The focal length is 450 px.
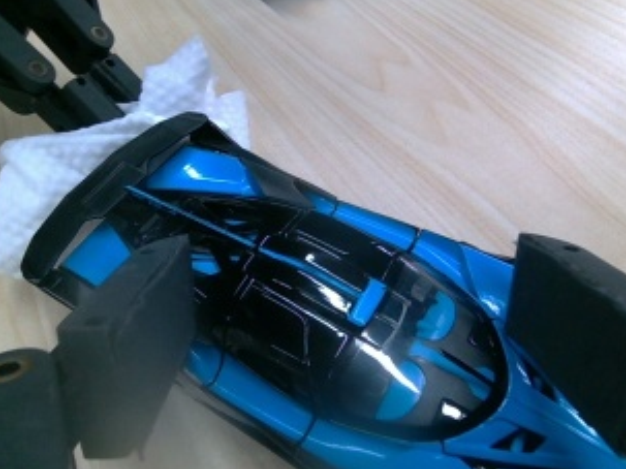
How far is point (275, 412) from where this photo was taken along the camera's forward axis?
95 millimetres

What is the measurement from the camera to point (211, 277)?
10.7cm

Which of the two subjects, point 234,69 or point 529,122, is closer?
point 529,122

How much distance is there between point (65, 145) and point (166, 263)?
0.08 meters

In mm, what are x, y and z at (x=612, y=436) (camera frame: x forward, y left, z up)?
(65, -44, -30)

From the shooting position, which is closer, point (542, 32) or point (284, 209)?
point (284, 209)

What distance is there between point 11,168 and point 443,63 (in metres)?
0.17

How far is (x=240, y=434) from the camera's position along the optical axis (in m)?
0.11

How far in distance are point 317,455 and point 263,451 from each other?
27 mm

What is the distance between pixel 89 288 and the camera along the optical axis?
98 millimetres

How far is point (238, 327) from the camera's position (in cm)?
10.0

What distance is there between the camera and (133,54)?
9.12 inches

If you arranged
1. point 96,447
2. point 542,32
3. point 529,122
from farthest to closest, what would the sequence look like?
point 542,32
point 529,122
point 96,447

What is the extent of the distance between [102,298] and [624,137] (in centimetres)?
18.3

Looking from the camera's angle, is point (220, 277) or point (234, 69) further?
point (234, 69)

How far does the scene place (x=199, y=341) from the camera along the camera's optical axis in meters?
0.10

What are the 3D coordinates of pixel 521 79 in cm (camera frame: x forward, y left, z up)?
(19.1, -8.9, 6.6)

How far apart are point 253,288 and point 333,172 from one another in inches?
3.05

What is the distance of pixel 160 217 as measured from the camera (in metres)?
0.12

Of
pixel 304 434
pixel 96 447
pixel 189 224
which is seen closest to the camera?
pixel 96 447

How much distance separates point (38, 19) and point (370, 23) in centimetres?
15.0

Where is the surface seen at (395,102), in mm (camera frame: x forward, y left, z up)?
(189, -35, 56)

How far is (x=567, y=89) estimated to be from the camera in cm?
18.5
